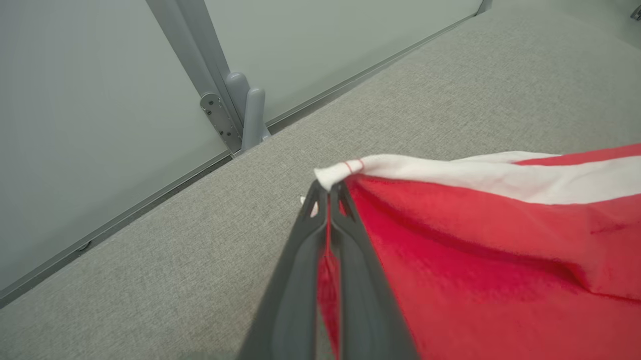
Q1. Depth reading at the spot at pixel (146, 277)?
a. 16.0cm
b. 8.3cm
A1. a. 16.0cm

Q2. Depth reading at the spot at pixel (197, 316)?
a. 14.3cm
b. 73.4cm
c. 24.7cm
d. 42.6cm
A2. a. 14.3cm

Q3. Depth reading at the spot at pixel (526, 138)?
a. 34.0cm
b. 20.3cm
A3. b. 20.3cm

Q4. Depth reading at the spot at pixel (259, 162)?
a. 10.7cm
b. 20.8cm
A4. b. 20.8cm

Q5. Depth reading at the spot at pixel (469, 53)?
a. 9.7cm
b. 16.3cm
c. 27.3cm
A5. c. 27.3cm

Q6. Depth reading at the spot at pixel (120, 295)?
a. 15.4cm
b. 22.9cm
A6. a. 15.4cm

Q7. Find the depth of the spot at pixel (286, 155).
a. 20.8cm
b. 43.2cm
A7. a. 20.8cm

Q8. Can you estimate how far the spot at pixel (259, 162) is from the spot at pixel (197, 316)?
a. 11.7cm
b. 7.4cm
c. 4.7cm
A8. a. 11.7cm

